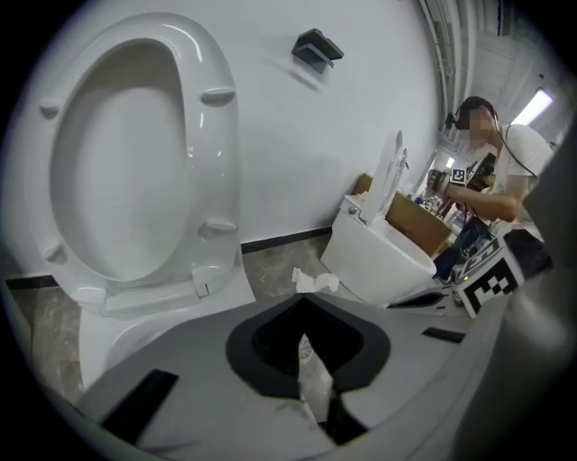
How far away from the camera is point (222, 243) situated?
20.2 centimetres

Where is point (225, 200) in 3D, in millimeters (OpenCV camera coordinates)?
(-103, -38, 179)

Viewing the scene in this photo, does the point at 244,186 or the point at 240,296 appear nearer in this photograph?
the point at 240,296

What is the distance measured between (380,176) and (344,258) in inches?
19.56

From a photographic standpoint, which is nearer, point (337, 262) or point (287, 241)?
point (337, 262)

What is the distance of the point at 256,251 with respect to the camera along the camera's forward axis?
84.0 centimetres

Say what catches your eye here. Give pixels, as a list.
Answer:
- raised seat (135, 154)

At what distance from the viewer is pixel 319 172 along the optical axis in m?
0.753

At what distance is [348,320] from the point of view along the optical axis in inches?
2.45

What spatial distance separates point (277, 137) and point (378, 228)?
0.687 meters

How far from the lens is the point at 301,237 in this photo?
1.052 meters

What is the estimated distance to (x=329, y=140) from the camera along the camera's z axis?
2.105 ft

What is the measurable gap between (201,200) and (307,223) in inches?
34.29

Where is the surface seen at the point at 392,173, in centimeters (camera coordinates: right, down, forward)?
(46.2, -26.3, 56.4)

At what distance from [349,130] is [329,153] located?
194 mm

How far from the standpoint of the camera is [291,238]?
3.224ft

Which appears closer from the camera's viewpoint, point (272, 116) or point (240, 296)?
point (240, 296)

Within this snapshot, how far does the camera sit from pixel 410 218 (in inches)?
31.29
